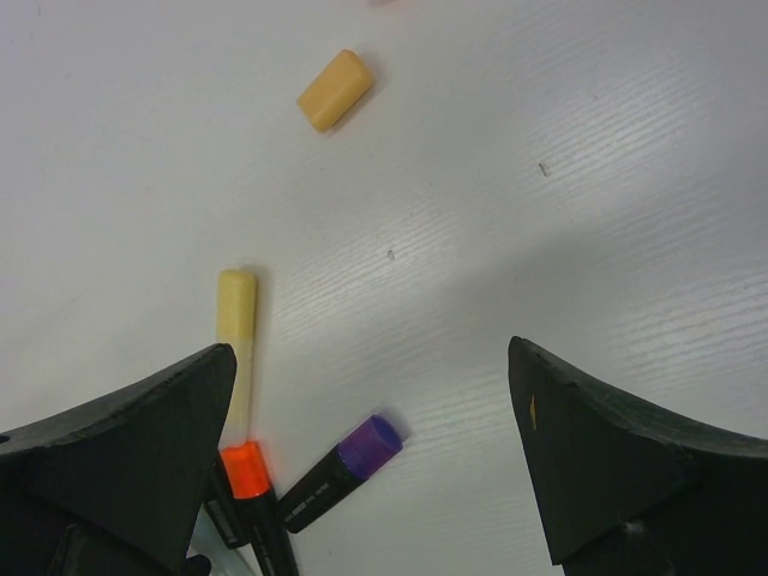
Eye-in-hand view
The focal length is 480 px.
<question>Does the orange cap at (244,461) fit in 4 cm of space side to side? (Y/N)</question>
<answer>Y</answer>
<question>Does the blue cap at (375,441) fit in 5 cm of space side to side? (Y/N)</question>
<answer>Y</answer>
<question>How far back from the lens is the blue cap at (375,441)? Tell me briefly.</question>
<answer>Estimated at 26.9 cm.</answer>
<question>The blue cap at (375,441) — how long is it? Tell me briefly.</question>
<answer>Approximately 3.6 cm.</answer>
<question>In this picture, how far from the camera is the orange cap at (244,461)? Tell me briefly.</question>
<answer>Around 30.8 cm.</answer>
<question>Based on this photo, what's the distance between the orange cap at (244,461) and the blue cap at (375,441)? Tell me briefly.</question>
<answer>It's about 9.8 cm.</answer>
